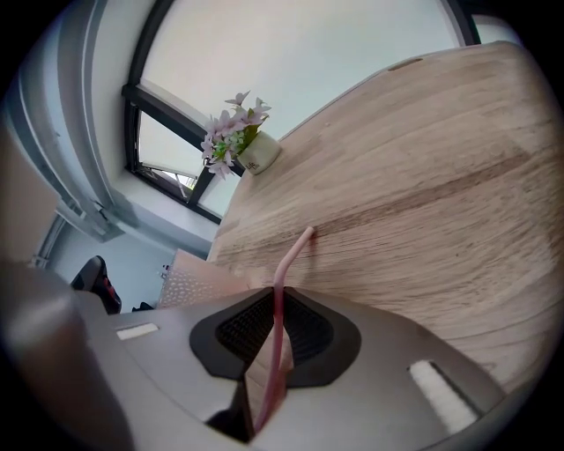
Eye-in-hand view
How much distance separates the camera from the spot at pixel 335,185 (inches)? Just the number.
5.9

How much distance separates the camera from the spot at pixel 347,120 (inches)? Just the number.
7.5

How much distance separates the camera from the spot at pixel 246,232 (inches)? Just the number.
10.1

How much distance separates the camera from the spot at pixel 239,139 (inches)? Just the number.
10.4

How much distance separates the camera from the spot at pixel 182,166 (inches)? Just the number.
45.3

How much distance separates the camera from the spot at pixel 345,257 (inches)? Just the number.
4.1

